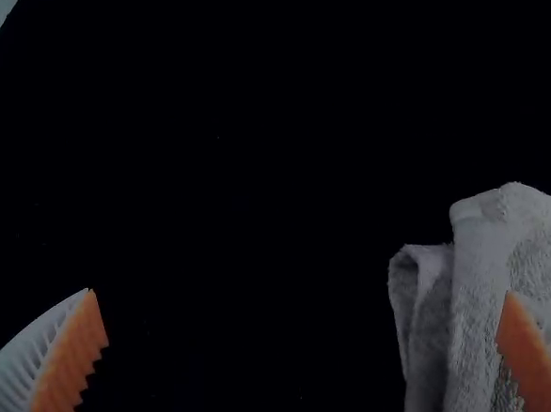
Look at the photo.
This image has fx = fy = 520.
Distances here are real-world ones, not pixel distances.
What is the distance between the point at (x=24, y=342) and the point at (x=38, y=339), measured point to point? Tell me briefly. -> 0.3 cm or so.
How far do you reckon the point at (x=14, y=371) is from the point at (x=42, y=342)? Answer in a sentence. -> I get 1.2 cm.
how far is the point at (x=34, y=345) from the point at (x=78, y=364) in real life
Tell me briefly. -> ~1.4 cm
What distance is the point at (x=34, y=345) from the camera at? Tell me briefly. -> Roughly 9.7 cm from the viewpoint.
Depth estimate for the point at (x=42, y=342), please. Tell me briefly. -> 9.9 cm from the camera.
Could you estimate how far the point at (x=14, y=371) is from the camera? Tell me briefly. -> Somewhere near 8.9 cm.
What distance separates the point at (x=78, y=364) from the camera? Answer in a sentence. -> I'd say 10.8 cm.
